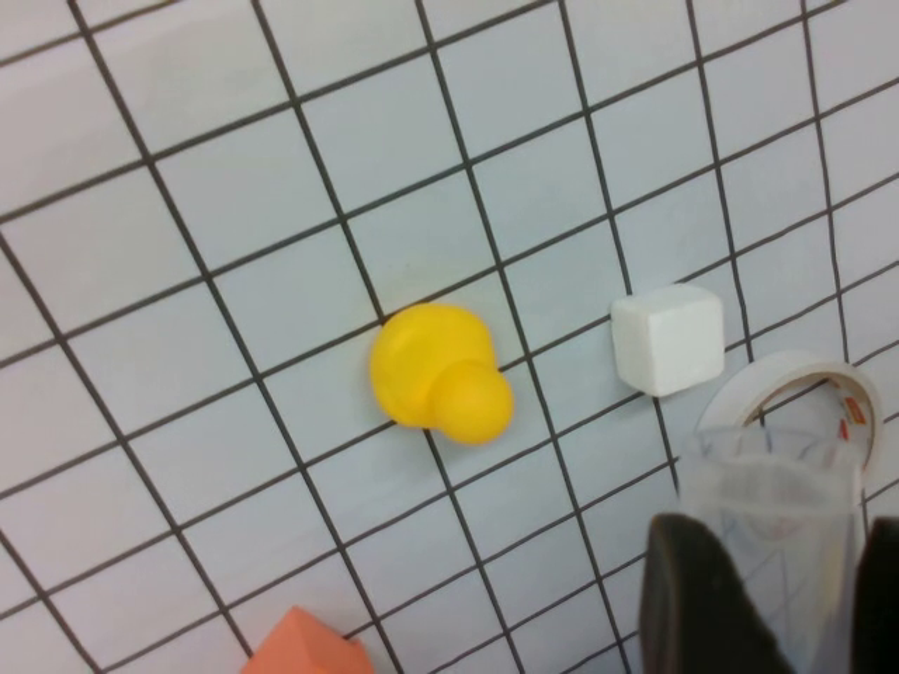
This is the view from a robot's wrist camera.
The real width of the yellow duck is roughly 6 centimetres.
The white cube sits 40 centimetres from the camera.
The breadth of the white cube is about 5 centimetres.
